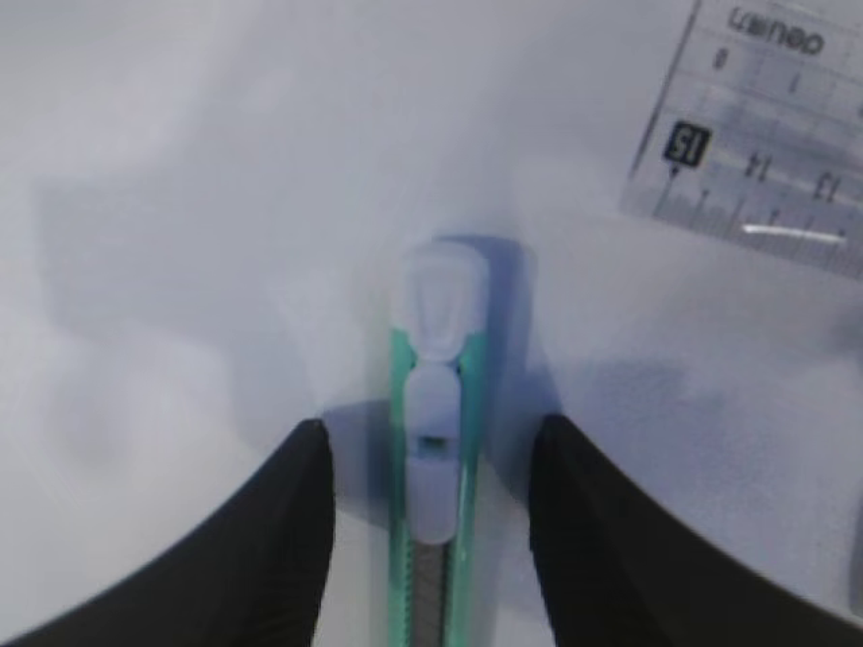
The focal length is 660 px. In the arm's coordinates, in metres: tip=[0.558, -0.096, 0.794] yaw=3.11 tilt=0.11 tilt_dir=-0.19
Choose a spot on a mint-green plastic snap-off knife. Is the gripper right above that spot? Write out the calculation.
Mint-green plastic snap-off knife: at (441, 295)
Going straight down, the gripper lands at: (427, 437)
Gap right in the image ~ 0.003 m
Gap up in the image ~ 0.031 m
Image right, in the arm's axes = (cos(yaw), sin(yaw)) = (cos(3.11), sin(3.11)) = (-1.000, 0.032)
Image up, in the arm's axes = (-sin(yaw), cos(yaw)) = (-0.032, -1.000)
Move = gap right * image right + gap up * image up = 0.003 * (-1.000, 0.032) + 0.031 * (-0.032, -1.000) = (-0.004, -0.031) m
Goal = tip + move = (0.558, -0.096) + (-0.004, -0.031) = (0.554, -0.127) m
Length of the move = sqrt((-0.004)**2 + (-0.031)**2) = 0.031 m
Lined up (within 0.02 m)? 0.031 >= 0.02, so no
